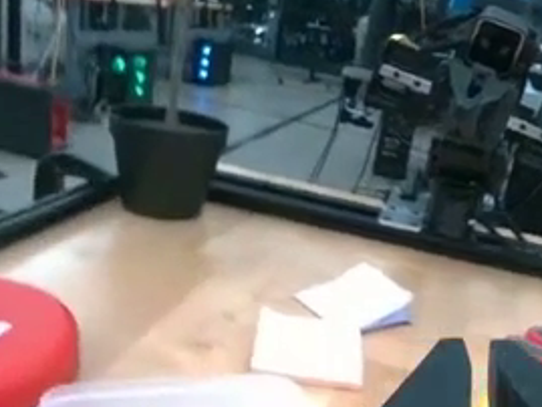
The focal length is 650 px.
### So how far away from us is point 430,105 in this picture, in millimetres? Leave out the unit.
569

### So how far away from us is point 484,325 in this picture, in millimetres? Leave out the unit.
565

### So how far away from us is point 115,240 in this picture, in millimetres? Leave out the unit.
647

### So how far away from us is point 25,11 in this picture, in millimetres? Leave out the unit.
4684

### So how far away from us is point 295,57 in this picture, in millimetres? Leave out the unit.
4917

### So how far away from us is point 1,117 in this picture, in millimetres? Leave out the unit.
3894

